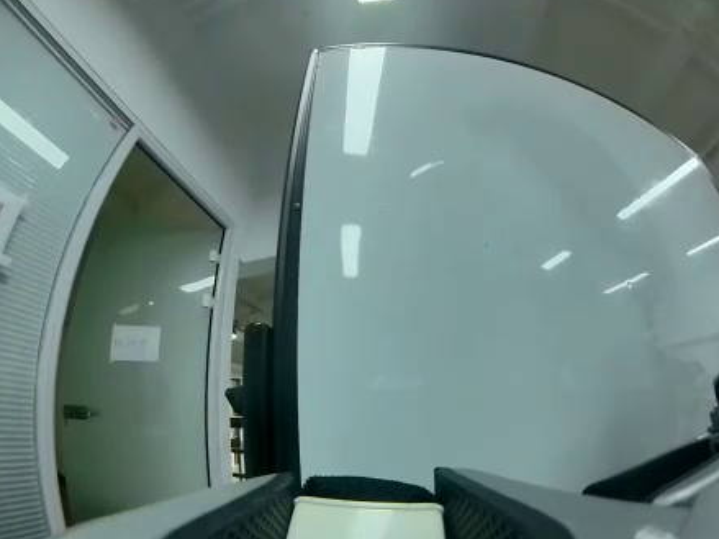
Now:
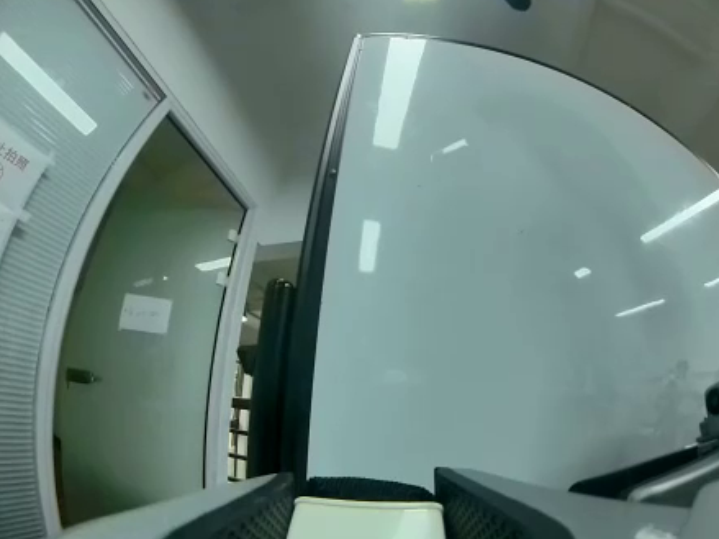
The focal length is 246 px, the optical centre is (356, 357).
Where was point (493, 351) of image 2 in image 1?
[470, 362]
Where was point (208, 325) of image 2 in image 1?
[199, 347]
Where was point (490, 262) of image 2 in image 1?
[460, 273]
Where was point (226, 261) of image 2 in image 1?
[210, 280]
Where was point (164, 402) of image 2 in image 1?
[163, 429]
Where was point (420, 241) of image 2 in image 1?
[389, 260]
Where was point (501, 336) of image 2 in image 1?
[477, 346]
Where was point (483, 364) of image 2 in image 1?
[462, 376]
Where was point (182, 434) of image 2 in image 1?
[185, 459]
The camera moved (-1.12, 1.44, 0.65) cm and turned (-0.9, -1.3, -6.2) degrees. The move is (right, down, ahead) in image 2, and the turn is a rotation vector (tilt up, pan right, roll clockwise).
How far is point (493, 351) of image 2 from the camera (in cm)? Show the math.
In image 1: (470, 362)
Lens distortion: too large to triangulate
Depth: about 16.6 cm
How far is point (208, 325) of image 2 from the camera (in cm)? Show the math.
In image 1: (199, 347)
Lens distortion: too large to triangulate
Depth: about 138.9 cm
